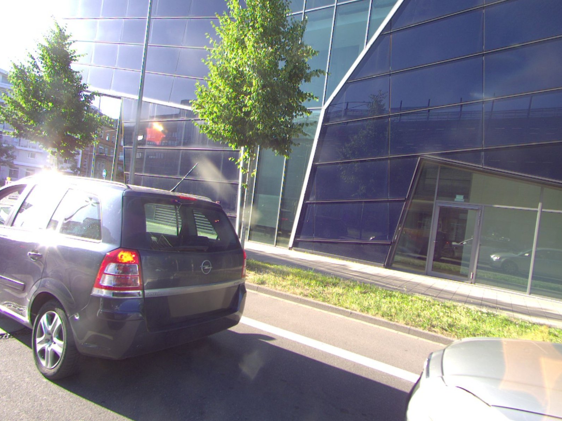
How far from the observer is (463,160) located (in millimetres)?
10102

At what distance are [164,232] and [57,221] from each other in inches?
40.8

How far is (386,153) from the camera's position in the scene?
11362mm

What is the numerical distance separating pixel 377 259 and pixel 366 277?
2271 mm

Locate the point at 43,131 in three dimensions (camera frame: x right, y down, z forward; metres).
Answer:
(-8.59, -2.75, 12.87)

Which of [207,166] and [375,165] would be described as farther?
[207,166]

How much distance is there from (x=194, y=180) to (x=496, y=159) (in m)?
12.0

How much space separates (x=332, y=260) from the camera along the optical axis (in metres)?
11.7

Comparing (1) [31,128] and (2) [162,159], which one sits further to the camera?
(2) [162,159]

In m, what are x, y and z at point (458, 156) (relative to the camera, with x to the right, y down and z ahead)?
(5.26, -1.55, 10.16)

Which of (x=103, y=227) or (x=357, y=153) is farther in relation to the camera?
(x=357, y=153)

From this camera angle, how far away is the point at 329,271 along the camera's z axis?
9.50m

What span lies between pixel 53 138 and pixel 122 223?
13623 mm

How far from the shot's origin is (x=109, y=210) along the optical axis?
2808mm

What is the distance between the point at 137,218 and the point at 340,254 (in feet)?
32.1

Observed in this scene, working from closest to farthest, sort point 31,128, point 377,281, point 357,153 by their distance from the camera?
point 377,281 → point 357,153 → point 31,128

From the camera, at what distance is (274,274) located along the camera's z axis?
816cm

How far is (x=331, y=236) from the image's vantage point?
1221 centimetres

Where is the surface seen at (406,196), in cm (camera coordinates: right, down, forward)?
(398, -42, 1090)

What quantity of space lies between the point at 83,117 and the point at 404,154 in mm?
11958

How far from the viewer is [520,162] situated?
30.8ft

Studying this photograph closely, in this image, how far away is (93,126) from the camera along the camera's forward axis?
14.7m

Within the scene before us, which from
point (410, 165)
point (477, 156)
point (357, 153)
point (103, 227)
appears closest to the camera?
point (103, 227)
